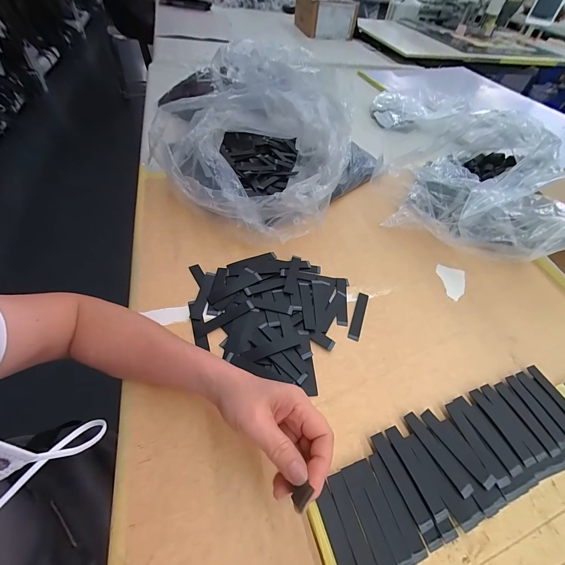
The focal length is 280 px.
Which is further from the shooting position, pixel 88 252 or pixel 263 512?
pixel 88 252

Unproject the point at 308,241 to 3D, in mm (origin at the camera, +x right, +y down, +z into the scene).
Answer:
(49, -77, 523)

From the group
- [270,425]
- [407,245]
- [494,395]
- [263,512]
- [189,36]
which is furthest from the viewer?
[189,36]

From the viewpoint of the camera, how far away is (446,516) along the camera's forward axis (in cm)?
28.6

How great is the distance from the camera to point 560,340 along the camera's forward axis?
44.4cm

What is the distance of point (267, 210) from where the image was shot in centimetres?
46.8

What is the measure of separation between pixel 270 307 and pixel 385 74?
1460mm

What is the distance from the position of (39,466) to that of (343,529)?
0.891 feet

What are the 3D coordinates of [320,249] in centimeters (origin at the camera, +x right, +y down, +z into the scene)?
(7.1, -6.3, 52.1)

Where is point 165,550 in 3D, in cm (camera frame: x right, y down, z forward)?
(-10.8, 24.6, 25.5)

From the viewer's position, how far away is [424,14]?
1.634 m

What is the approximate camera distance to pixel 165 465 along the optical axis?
0.295 meters

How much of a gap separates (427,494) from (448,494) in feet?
0.079

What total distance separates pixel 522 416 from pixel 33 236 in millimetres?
2133

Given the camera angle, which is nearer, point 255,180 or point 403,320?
point 403,320

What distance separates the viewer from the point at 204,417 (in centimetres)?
32.5

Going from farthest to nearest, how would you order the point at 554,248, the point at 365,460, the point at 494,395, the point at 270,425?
the point at 554,248 → the point at 494,395 → the point at 365,460 → the point at 270,425

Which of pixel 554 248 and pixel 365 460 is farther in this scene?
pixel 554 248

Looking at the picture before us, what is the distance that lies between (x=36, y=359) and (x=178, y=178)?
35.4cm

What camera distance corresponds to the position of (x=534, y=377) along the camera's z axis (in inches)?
15.84

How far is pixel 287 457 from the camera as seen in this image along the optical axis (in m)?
0.235

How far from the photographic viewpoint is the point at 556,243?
0.435 metres

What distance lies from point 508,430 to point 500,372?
0.273ft
